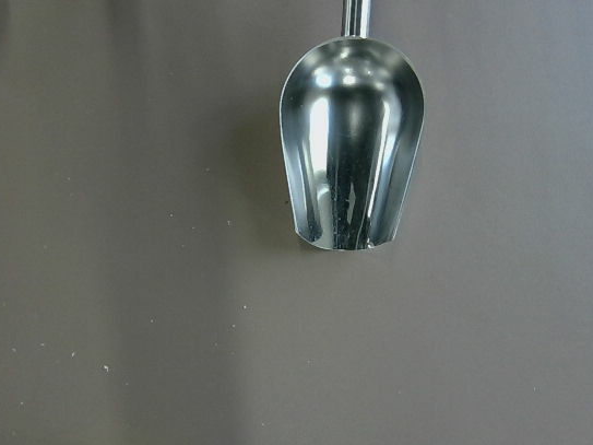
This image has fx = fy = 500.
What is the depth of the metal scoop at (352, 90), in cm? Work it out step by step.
True span ≈ 9.2 cm
Edge pixels: (282, 90), (422, 90)
Span in the image = 422 - 282 = 140 px
Depth = focal length · true span / span in the image = 500 · 9.2 / 140 = 32.9 cm
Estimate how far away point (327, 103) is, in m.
0.349
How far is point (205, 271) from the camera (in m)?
0.375
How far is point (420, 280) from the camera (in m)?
0.369
